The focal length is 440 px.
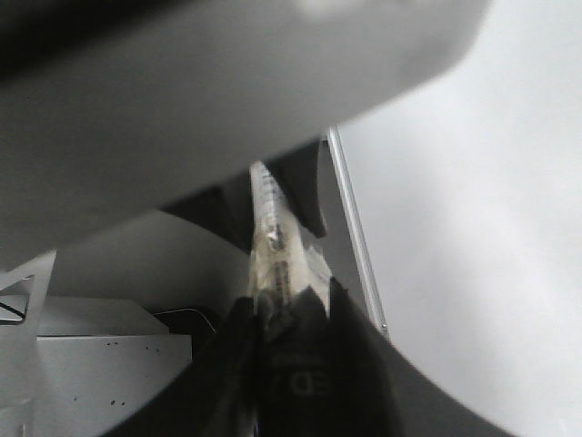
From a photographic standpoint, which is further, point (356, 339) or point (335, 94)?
point (356, 339)

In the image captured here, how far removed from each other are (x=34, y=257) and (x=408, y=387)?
0.078 metres

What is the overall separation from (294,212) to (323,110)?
2.71 inches

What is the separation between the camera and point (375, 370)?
7.9 cm

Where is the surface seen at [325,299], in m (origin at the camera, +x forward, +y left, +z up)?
(0.110, -0.008, -0.022)

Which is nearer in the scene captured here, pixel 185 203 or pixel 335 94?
pixel 335 94

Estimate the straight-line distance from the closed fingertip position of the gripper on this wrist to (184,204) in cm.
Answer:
6.2

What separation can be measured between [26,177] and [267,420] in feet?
0.158

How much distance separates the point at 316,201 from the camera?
0.451 ft

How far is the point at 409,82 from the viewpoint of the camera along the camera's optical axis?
0.064 meters

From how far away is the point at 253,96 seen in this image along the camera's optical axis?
0.057 meters

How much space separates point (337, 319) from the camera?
96mm

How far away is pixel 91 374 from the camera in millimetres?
707

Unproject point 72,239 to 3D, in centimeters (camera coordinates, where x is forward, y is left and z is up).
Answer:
(9.1, 4.5, -0.6)

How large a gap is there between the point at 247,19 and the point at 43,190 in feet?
0.144

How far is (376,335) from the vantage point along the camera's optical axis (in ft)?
0.283

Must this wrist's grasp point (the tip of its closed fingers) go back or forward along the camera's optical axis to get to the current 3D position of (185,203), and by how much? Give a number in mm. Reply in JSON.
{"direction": "forward", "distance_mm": 34}

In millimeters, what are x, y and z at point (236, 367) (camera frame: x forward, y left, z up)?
(79, 10, -28)

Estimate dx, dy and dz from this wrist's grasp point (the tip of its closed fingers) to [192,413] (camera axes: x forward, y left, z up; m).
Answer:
(-0.050, 0.016, 0.001)

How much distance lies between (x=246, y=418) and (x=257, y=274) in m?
0.049

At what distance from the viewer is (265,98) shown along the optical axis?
58mm

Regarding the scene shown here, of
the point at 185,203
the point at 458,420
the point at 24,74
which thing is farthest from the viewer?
the point at 185,203

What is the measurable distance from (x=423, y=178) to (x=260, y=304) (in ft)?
0.948

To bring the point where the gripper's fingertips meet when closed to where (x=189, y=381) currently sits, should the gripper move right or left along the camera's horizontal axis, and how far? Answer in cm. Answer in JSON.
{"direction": "left", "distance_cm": 1.8}

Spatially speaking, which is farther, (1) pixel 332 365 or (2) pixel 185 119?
(1) pixel 332 365

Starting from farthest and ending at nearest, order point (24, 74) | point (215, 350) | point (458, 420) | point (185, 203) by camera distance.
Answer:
point (185, 203) > point (215, 350) > point (458, 420) > point (24, 74)

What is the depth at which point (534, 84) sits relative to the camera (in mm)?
296
